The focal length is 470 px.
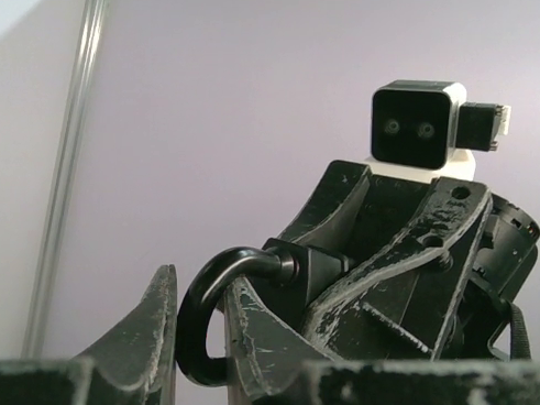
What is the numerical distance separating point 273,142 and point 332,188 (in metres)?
0.56

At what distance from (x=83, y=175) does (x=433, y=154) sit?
0.82 meters

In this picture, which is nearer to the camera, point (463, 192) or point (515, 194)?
point (463, 192)

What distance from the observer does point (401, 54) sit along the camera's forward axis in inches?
27.99

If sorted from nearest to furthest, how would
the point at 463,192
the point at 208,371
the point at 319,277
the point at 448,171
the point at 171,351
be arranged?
the point at 171,351
the point at 208,371
the point at 319,277
the point at 463,192
the point at 448,171

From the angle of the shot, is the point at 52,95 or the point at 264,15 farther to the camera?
the point at 52,95

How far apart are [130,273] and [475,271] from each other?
736 mm

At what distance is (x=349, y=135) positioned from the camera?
732 millimetres

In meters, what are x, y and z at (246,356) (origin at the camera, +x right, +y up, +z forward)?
(-0.004, -0.026, 0.080)

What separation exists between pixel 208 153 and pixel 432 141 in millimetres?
615

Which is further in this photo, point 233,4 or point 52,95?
point 52,95

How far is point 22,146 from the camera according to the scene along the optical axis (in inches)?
32.01

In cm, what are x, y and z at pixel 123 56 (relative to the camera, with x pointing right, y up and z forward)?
(-27.5, 27.2, 86.8)

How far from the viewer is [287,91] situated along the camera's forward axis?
2.506 ft

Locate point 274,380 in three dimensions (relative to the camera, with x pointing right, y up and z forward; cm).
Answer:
(0.0, -1.5, 4.0)

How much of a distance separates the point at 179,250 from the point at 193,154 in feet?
0.57

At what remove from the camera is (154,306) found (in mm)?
106

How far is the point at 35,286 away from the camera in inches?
36.66

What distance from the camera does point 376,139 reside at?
247 millimetres

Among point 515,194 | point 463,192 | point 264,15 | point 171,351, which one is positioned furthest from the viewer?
point 264,15

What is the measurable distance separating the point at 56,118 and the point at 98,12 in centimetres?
21.3

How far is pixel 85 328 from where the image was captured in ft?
3.07

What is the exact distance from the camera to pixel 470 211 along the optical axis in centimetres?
18.7
